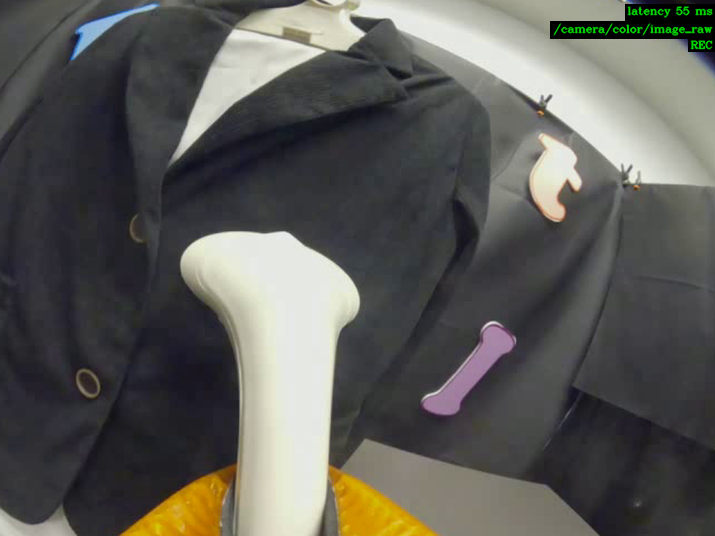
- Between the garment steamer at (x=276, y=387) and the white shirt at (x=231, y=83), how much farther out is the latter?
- 0.131 meters farther.
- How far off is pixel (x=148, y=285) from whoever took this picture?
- Its depth is about 0.198 meters.
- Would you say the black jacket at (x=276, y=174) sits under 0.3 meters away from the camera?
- Yes.
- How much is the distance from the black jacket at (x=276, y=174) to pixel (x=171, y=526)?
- Approximately 0.230 meters.
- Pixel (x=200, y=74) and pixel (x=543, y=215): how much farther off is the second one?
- Pixel (x=543, y=215) is farther by 0.607 meters.
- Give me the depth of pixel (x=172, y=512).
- The camera is 0.075 meters from pixel (x=172, y=512).
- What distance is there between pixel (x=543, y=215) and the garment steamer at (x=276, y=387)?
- They're about 0.913 meters apart.
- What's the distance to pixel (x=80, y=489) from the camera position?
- I'd estimate 0.165 meters.
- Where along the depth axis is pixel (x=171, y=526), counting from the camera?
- 0.067 meters from the camera.
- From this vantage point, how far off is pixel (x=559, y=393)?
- Close to 0.848 meters.
